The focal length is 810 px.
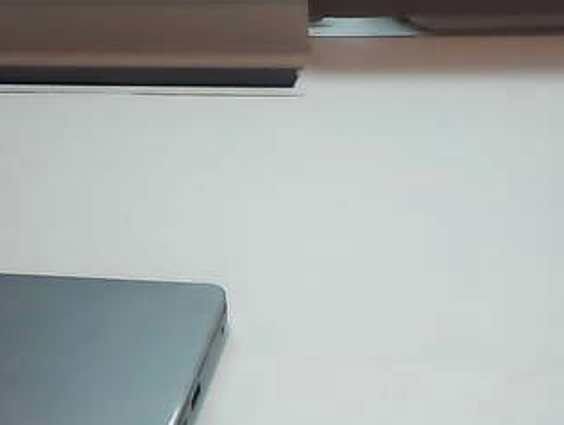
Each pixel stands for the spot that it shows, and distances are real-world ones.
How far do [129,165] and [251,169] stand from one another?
0.085 meters

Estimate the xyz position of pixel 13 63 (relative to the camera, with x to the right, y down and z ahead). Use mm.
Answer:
(-252, -139, 775)

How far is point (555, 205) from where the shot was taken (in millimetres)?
470

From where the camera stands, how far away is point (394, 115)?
604mm

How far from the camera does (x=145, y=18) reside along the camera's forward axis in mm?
754

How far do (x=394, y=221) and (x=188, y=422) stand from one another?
18.9 centimetres

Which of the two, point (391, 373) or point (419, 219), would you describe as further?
point (419, 219)

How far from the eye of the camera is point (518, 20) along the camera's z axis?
732 mm

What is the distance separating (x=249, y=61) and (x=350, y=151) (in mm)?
218

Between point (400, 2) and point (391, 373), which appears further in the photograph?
point (400, 2)

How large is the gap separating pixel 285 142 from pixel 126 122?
0.134 metres

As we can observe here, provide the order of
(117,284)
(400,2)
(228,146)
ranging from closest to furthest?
(117,284)
(228,146)
(400,2)

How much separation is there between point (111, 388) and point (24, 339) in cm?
5.5

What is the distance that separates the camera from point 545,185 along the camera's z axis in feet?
1.613

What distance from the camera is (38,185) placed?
536 millimetres

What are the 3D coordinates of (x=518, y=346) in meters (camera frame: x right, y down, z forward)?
(0.105, 0.060, 0.360)

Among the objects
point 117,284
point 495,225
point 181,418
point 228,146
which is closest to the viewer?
point 181,418

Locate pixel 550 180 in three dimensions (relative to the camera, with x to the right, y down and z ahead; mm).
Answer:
(164, -20, 498)

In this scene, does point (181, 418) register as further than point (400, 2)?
No

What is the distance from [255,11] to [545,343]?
1.515 feet

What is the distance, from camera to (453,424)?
0.320 meters

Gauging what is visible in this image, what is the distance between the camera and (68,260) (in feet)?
1.474

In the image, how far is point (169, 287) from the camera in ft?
1.253
